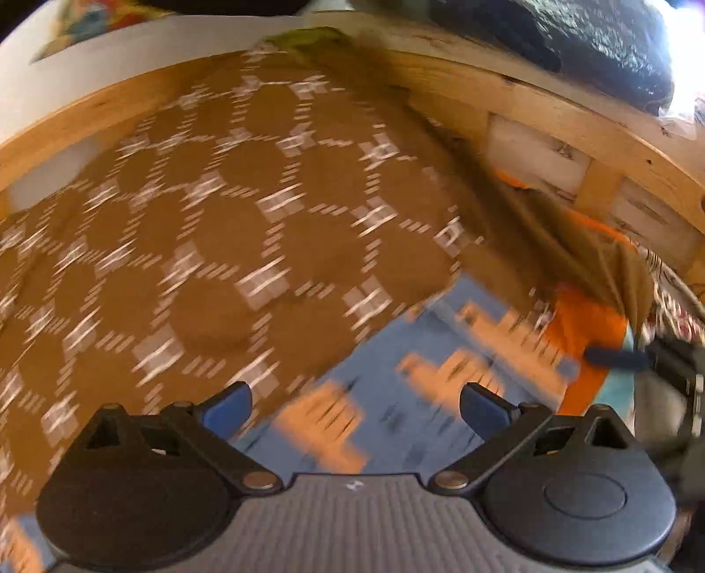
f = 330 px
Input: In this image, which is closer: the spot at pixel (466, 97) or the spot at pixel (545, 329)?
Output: spot at pixel (545, 329)
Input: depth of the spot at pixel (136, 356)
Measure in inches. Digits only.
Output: 8.0
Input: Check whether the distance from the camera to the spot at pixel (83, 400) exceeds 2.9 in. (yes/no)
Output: yes
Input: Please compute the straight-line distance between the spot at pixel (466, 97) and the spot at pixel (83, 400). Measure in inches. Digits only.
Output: 20.6
